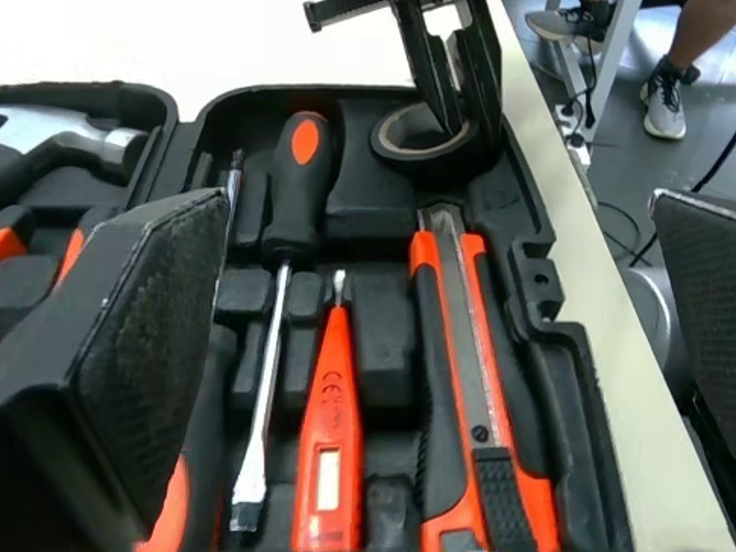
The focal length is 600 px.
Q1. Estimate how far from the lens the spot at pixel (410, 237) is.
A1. 227 mm

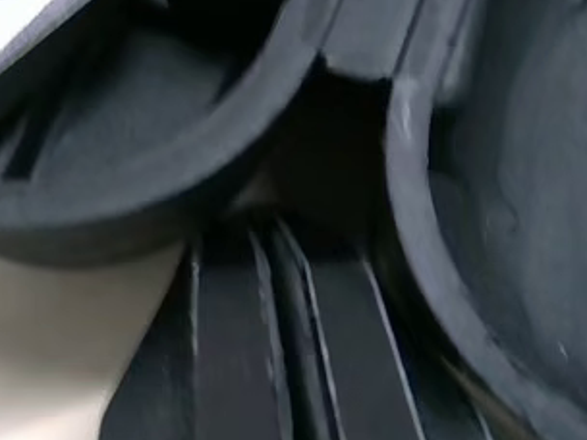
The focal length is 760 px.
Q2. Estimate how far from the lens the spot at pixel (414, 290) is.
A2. 67 mm

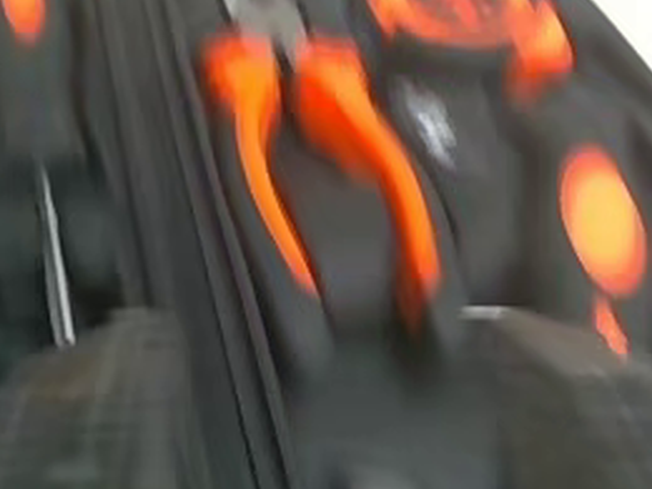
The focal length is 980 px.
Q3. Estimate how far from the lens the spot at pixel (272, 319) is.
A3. 202 mm

